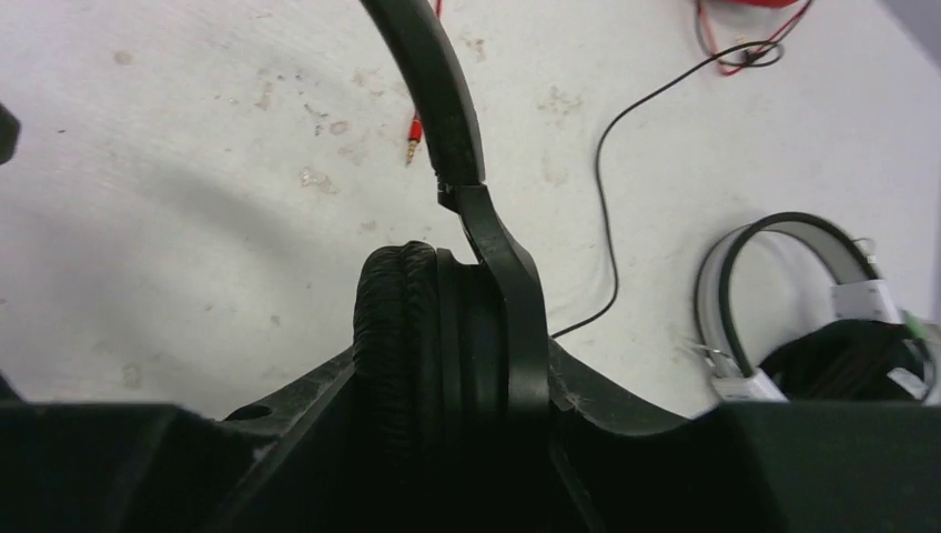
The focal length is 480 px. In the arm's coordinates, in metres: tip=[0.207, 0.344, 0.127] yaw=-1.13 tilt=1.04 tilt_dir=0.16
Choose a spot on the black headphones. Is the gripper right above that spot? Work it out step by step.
Black headphones: pixel (448, 317)
Spot straight below the gripper: (366, 322)
Error right in the picture ≈ -0.026 m (measured in the arm's xy plane; from this camera angle, the point appears right of the landing spot)
Error up in the picture ≈ 0.002 m
Picture right, in the arm's axes = (cos(yaw), sin(yaw)) = (cos(-1.13), sin(-1.13)) = (0.427, -0.904)
Picture up, in the arm's axes = (-sin(yaw), cos(yaw)) = (0.904, 0.427)
Move = error right * picture right + error up * picture up = -0.026 * (0.427, -0.904) + 0.002 * (0.904, 0.427) = (-0.009, 0.024) m
New position = tip + move = (0.207, 0.344) + (-0.009, 0.024) = (0.198, 0.368) m
Distance to move = sqrt((-0.009)^2 + 0.024^2) = 0.026 m
Lined up (within 0.02 m)? 0.026 >= 0.02, so no
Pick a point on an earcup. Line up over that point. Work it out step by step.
Earcup: pixel (396, 358)
Spot straight below the gripper: (366, 322)
Error right in the picture ≈ -0.035 m (measured in the arm's xy plane; from this camera angle, the point appears right of the landing spot)
Error up in the picture ≈ -0.006 m
Picture right, in the arm's axes = (cos(yaw), sin(yaw)) = (cos(-1.13), sin(-1.13)) = (0.427, -0.904)
Picture up, in the arm's axes = (-sin(yaw), cos(yaw)) = (0.904, 0.427)
Move = error right * picture right + error up * picture up = -0.035 * (0.427, -0.904) + (-0.006) * (0.904, 0.427) = (-0.020, 0.029) m
New position = tip + move = (0.207, 0.344) + (-0.020, 0.029) = (0.187, 0.373) m
Distance to move = sqrt((-0.020)^2 + 0.029^2) = 0.035 m
Already lined up (within 0.02 m)? 0.035 >= 0.02, so no
